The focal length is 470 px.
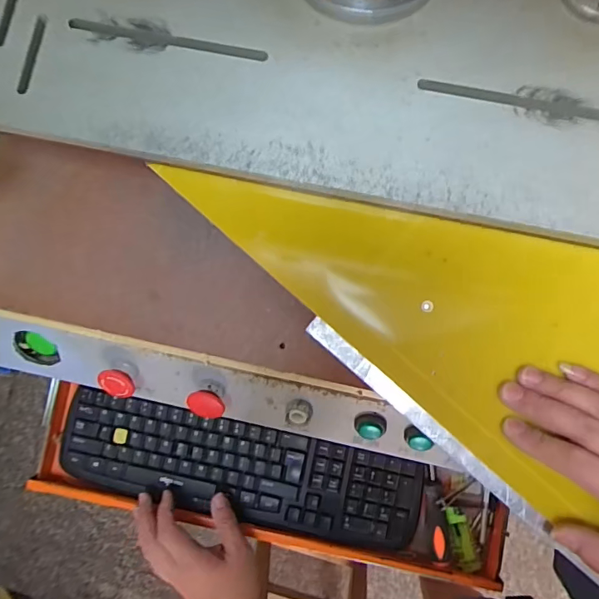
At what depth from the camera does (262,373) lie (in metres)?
0.461

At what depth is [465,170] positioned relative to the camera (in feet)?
1.114

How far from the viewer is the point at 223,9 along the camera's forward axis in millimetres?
364

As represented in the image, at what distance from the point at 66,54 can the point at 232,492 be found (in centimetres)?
46.4

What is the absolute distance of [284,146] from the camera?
1.151ft

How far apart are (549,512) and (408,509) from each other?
23.7 cm

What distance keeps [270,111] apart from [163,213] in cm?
18.1

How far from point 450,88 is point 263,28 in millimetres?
151

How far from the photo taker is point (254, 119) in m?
0.356

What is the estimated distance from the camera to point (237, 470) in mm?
554

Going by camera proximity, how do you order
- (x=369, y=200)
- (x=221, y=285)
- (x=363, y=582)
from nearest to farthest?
(x=369, y=200) < (x=221, y=285) < (x=363, y=582)

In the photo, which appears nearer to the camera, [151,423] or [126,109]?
[126,109]

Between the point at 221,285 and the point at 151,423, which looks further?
the point at 151,423

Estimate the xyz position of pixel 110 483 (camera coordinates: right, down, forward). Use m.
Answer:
(-0.238, 0.232, 0.589)

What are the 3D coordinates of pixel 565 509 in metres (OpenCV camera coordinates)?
(0.188, 0.149, 0.331)

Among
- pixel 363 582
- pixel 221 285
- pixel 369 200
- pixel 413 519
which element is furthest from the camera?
pixel 363 582

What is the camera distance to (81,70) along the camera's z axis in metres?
0.361

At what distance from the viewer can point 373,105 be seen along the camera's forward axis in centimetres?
35.0

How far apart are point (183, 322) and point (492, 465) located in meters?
0.296

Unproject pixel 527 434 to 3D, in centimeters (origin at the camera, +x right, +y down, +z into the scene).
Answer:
(16.0, 9.5, 32.8)

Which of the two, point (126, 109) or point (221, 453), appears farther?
point (221, 453)

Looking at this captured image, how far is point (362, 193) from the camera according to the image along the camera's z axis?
13.46 inches

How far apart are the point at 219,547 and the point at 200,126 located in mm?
427
